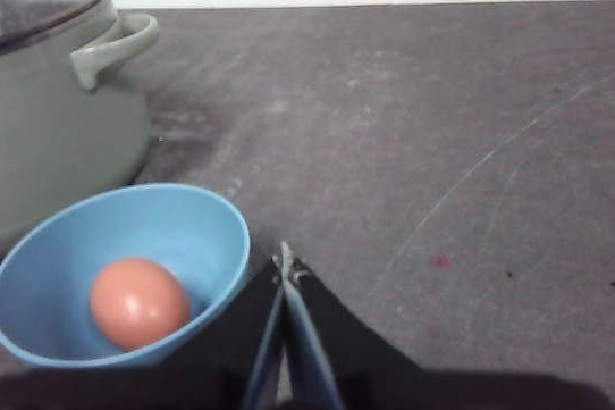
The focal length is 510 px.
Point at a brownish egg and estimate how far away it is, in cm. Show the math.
Position in the image: (138, 302)
Edges: (94, 321), (177, 280)
Apparent size = sqrt((177 - 94)^2 + (321 - 280)^2) = 93 px
Actual size: about 4.4 cm
Distance = focal length * actual size / apparent size = 510 * 4.4 / 93 = 24.1 cm
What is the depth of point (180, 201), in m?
0.291
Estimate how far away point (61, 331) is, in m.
0.255
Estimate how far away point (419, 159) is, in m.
0.391
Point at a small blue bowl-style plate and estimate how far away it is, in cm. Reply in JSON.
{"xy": [73, 251], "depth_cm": 28.0}
